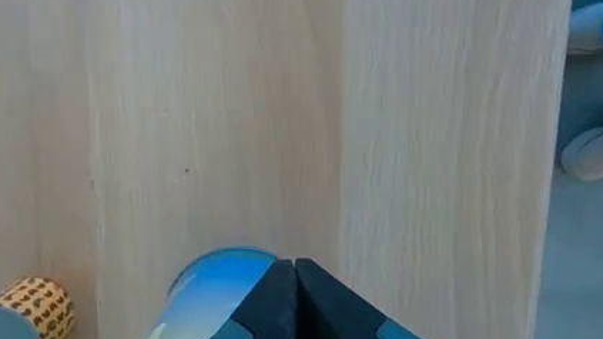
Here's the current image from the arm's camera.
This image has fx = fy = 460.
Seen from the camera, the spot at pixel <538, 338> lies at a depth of 125.3 centimeters.
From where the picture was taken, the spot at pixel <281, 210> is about 19.9 centimeters away.
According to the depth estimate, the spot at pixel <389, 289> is 20.7 centimeters from the camera.
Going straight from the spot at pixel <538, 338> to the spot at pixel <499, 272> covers 123.4 centimeters.
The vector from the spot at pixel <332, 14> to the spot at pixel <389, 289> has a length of 12.0 centimeters.
